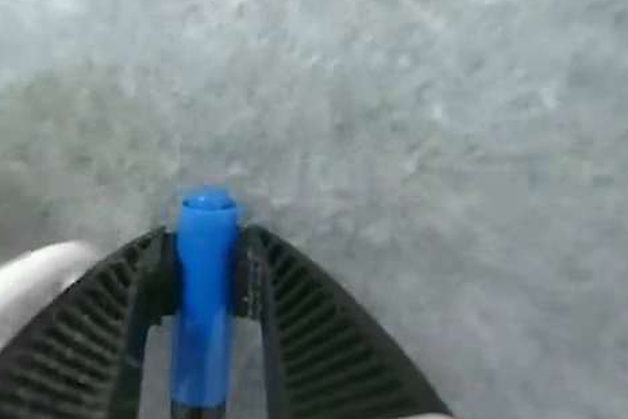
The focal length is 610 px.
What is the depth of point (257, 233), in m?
0.121
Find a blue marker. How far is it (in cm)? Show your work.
Location: (207, 234)
Endpoints: (173, 342), (229, 345)
Apparent size = √((229 − 173)² + (345 − 342)²) = 56 px
Real size ≈ 1.1 cm
Depth = focal length × real size ÷ apparent size = 610 × 1.1 ÷ 56 = 12.0 cm
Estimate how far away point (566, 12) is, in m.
0.111
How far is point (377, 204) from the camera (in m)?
0.123
